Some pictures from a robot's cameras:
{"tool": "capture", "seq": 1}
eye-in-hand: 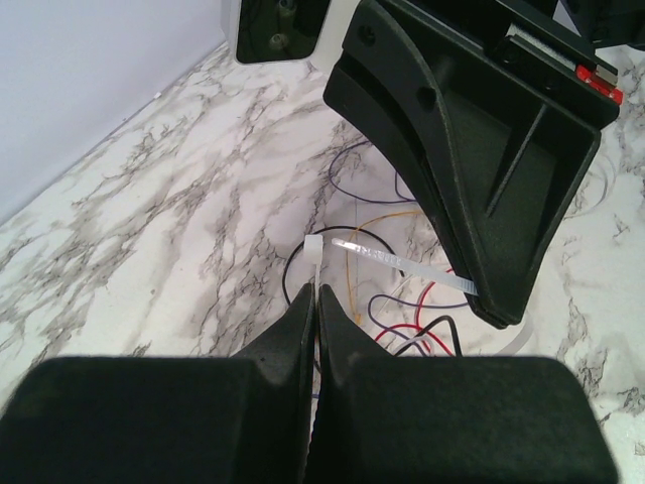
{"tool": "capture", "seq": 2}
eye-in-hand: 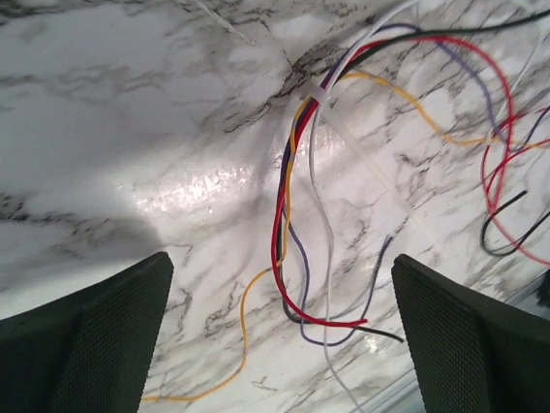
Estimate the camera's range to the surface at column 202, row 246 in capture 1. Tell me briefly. Maybe 40.7 centimeters.
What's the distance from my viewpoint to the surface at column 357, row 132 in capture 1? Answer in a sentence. I'd estimate 47.3 centimeters.
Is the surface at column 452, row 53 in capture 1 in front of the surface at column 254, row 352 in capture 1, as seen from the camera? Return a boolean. false
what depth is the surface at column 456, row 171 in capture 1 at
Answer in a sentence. I'd say 13.4 centimeters.
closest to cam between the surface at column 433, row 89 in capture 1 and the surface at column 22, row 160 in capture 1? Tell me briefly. The surface at column 433, row 89 in capture 1, I think.
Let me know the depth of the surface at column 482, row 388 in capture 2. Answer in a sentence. I'd say 8.0 centimeters.
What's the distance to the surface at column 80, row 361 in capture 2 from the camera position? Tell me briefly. 8.5 centimeters or so.
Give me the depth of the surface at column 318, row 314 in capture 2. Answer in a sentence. Its depth is about 23.4 centimeters.
